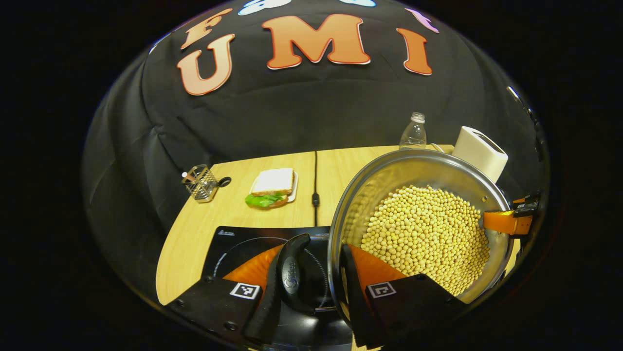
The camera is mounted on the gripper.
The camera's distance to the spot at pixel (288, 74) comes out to 38 cm.
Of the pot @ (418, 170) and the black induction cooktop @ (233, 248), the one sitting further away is the black induction cooktop.
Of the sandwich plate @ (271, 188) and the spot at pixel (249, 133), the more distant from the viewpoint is the spot at pixel (249, 133).
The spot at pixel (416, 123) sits 26 cm from the camera.
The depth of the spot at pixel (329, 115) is 49 cm.
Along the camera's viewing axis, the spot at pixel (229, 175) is 52 cm out.
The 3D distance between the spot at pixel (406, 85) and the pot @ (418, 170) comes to 46 cm.
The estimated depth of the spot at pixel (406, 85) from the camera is 38 cm.
